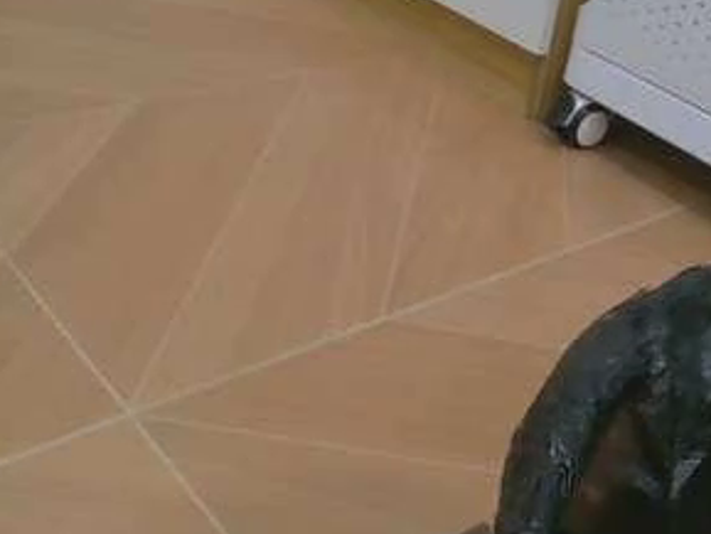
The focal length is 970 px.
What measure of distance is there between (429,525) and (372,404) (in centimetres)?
11.2

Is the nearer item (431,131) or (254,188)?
(254,188)

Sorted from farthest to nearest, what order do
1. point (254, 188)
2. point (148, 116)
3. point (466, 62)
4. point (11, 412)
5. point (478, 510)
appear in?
point (466, 62) → point (148, 116) → point (254, 188) → point (11, 412) → point (478, 510)

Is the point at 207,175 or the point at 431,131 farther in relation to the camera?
the point at 431,131

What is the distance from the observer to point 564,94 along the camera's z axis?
99.8 centimetres

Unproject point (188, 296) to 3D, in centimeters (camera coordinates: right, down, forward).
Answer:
(-12.2, 2.3, 73.7)

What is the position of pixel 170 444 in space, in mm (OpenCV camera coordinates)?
(-112, 110, 608)

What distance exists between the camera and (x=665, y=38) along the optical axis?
2.880 ft

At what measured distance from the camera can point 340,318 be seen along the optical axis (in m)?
0.727

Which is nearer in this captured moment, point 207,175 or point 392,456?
point 392,456

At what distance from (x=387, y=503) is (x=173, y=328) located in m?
0.216

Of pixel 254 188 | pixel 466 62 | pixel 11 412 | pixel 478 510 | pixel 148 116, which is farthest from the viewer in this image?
pixel 466 62

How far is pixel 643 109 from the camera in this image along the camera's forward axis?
91.8 centimetres

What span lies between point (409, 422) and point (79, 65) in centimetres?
60.5

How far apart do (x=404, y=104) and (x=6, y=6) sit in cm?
47.3

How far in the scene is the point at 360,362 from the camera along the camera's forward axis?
0.685 meters

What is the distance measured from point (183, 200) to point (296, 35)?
15.68 inches

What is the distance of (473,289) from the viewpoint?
2.536 ft

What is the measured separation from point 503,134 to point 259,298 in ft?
1.280

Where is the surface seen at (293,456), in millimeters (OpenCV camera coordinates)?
(-37, 118, 606)

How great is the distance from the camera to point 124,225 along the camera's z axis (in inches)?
31.90

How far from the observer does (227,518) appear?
56.1 cm

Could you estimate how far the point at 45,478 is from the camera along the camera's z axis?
0.579 meters
